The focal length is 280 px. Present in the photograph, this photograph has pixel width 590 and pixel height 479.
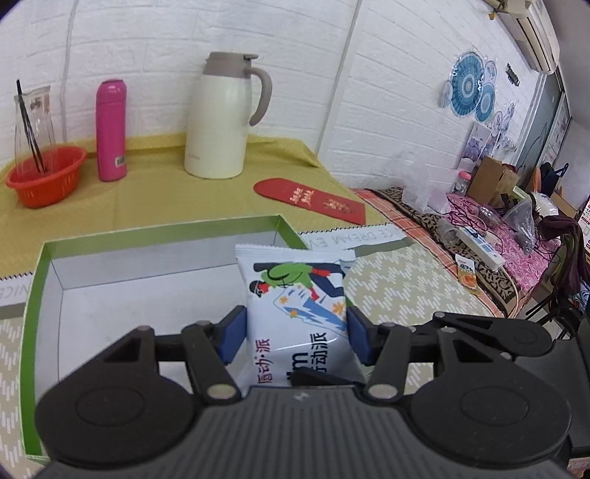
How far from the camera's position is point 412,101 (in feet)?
2.66

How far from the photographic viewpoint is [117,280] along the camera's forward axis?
0.26m

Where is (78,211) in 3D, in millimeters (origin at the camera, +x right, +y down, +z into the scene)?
(-368, -54, 334)

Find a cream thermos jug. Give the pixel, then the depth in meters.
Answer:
[218,122], 0.468 meters

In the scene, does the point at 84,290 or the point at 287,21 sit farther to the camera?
the point at 287,21

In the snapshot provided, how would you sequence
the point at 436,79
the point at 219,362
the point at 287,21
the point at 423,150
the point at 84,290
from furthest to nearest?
the point at 423,150
the point at 436,79
the point at 287,21
the point at 84,290
the point at 219,362

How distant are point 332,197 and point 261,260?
437 millimetres

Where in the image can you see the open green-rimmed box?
[33,287]

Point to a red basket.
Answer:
(46, 173)

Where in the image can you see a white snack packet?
(295, 295)

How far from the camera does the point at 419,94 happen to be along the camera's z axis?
2.642 feet

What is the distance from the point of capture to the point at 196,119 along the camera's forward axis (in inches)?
18.42

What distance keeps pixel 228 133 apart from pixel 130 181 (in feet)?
0.71

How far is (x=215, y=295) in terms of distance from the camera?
0.950 ft

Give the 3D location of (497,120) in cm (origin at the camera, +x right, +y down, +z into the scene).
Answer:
(111.0, -71.6, 116.5)

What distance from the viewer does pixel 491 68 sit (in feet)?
2.93

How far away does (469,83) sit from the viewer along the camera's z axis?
0.89 metres

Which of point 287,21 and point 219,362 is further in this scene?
point 287,21

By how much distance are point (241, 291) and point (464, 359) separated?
0.26 meters

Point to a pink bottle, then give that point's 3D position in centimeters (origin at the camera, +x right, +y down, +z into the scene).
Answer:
(111,133), at (-35.9, -20.8, 38.6)

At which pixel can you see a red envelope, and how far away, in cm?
(313,199), 54.5 cm

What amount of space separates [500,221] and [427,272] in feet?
3.08

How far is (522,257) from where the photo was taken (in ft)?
2.86
